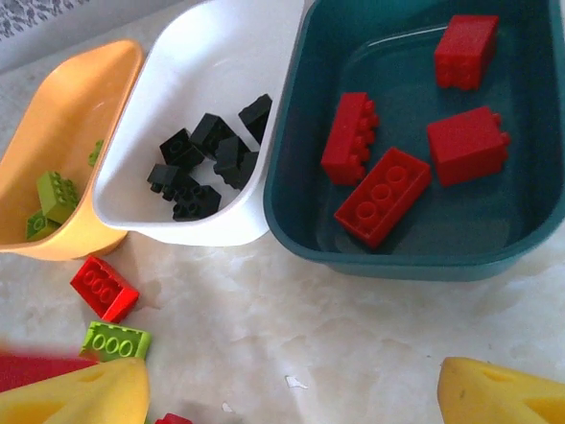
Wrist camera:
To put the red two-by-two brick located at (397, 181) at the image centre by turning the camera, should the camera turn left or right? right
If you subtract the horizontal image position of the red two-by-two brick located at (397, 181) from that of the lime green brick located at (58, 194), measured from the left edge, is the result positive? no
In a horizontally flipped print of this photo, which half, left or right, should you tell a friend to check for the lime green brick located at (58, 194)? right
